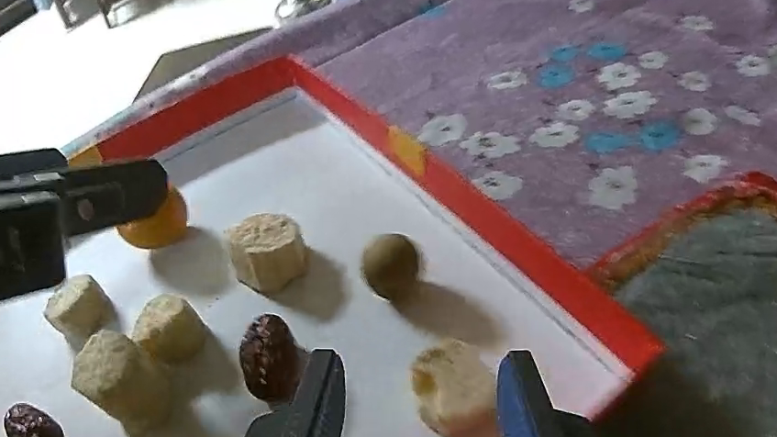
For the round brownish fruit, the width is 0.02m.
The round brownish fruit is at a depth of 0.19m.
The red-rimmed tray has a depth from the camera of 0.20m.
